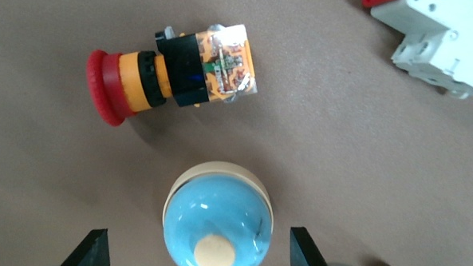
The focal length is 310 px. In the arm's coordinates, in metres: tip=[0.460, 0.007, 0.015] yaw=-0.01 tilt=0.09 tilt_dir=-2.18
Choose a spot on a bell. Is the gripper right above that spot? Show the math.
Bell: at (216, 225)
Spot straight below the gripper: (199, 233)
Offset right in the image ≈ 0.010 m
Offset up in the image ≈ 0.011 m
Image right, in the arm's axes = (cos(yaw), sin(yaw)) = (cos(-0.01), sin(-0.01)) = (1.000, -0.010)
Image up, in the arm's axes = (-sin(yaw), cos(yaw)) = (0.010, 1.000)
Move = offset right × image right + offset up × image up = 0.010 × (1.000, -0.010) + 0.011 × (0.010, 1.000) = (0.010, 0.011) m
New position = tip + move = (0.460, 0.007) + (0.010, 0.011) = (0.470, 0.018) m
Distance to move = √(0.010² + 0.011²) = 0.015 m
Lined up (within 0.02 m)? 0.015 < 0.02, so yes
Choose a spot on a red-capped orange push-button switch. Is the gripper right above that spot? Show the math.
Red-capped orange push-button switch: at (174, 74)
Spot straight below the gripper: (199, 233)
Offset right in the image ≈ -0.009 m
Offset up in the image ≈ 0.084 m
Image right, in the arm's axes = (cos(yaw), sin(yaw)) = (cos(-0.01), sin(-0.01)) = (1.000, -0.010)
Image up, in the arm's axes = (-sin(yaw), cos(yaw)) = (0.010, 1.000)
Move = offset right × image right + offset up × image up = -0.009 × (1.000, -0.010) + 0.084 × (0.010, 1.000) = (-0.008, 0.084) m
New position = tip + move = (0.460, 0.007) + (-0.008, 0.084) = (0.452, 0.091) m
Distance to move = √((-0.008)² + 0.084²) = 0.084 m
Lined up (within 0.02 m)? 0.084 ≥ 0.02, so no
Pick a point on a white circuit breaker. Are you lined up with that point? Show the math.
White circuit breaker: at (432, 24)
Spot straight below the gripper: (199, 233)
Offset right in the image ≈ 0.105 m
Offset up in the image ≈ 0.105 m
Image right, in the arm's axes = (cos(yaw), sin(yaw)) = (cos(-0.01), sin(-0.01)) = (1.000, -0.010)
Image up, in the arm's axes = (-sin(yaw), cos(yaw)) = (0.010, 1.000)
Move = offset right × image right + offset up × image up = 0.105 × (1.000, -0.010) + 0.105 × (0.010, 1.000) = (0.106, 0.104) m
New position = tip + move = (0.460, 0.007) + (0.106, 0.104) = (0.566, 0.111) m
Distance to move = √(0.106² + 0.104²) = 0.148 m
Lined up (within 0.02 m)? 0.148 ≥ 0.02, so no
